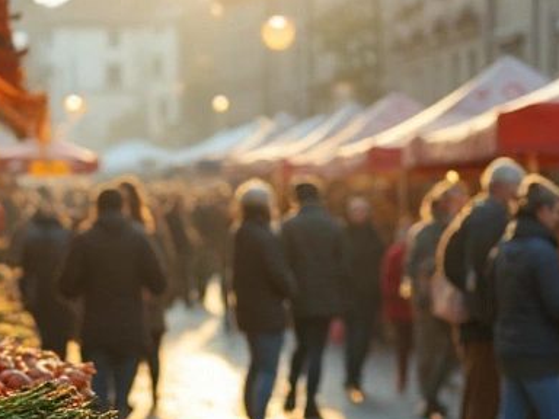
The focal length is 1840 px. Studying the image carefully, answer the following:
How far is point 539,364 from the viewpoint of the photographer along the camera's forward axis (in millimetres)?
11279

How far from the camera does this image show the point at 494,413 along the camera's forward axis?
12495 millimetres

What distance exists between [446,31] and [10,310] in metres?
29.6

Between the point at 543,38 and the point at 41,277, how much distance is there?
2290 cm

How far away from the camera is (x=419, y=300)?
1687 cm

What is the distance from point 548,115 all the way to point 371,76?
119 feet

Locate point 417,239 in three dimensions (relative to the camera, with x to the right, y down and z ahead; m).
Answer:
(1.22, 0.27, 16.54)

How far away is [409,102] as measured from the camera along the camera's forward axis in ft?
101

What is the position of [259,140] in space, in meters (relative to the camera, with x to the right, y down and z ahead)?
(-0.49, -1.68, 44.81)

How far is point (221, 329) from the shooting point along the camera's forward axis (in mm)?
28921

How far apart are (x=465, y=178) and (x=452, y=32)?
68.7 feet

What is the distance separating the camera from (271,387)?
1458 cm

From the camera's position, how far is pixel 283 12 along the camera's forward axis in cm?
7115

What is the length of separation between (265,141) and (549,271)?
1307 inches

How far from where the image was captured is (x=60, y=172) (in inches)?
1855

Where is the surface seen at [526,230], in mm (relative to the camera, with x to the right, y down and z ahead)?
(1512, 132, 11464)

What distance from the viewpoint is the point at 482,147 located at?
17.5 meters
